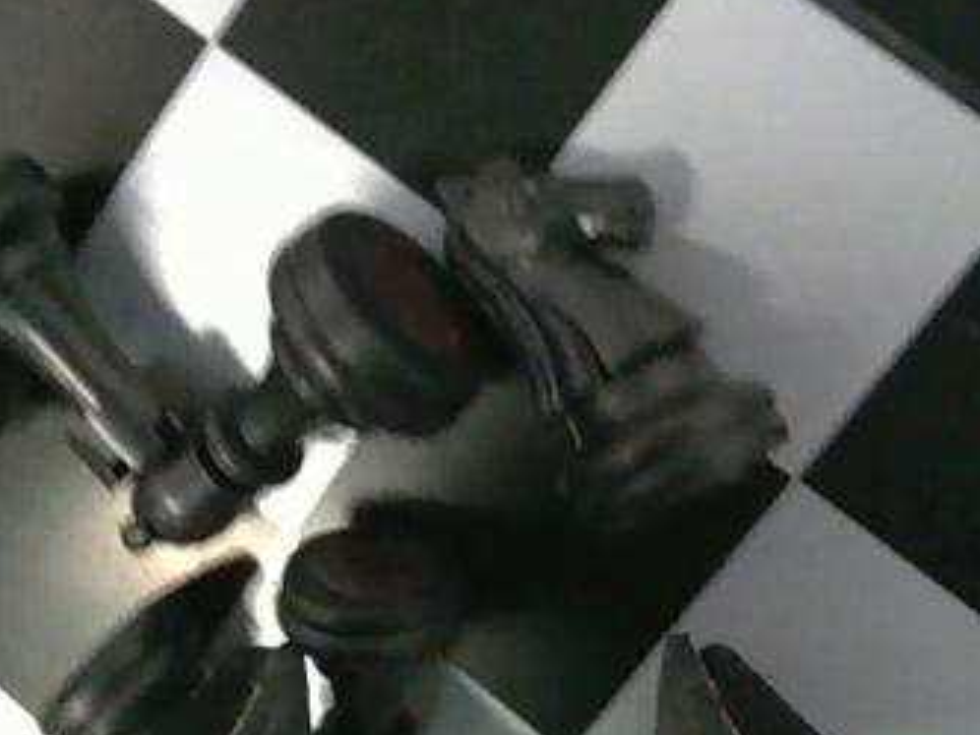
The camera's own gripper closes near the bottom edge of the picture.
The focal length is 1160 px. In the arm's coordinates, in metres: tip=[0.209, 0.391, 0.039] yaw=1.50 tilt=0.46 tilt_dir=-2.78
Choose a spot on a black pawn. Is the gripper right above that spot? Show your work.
Black pawn: at (367, 591)
Going straight down, the gripper lands at: (496, 688)
Error right in the picture: about -0.009 m
Error up in the picture: about 0.010 m
Picture right, in the arm's axes = (cos(yaw), sin(yaw)) = (cos(1.50), sin(1.50)) = (0.071, 0.997)
Picture up, in the arm's axes = (-sin(yaw), cos(yaw)) = (-0.997, 0.071)
Move = error right * picture right + error up * picture up = -0.009 * (0.071, 0.997) + 0.010 * (-0.997, 0.071) = (-0.011, -0.008) m
Target = tip + move = (0.209, 0.391) + (-0.011, -0.008) = (0.198, 0.383) m
Length of the move = sqrt((-0.011)^2 + (-0.008)^2) = 0.014 m
Lined up (within 0.02 m)? 0.014 < 0.02, so yes
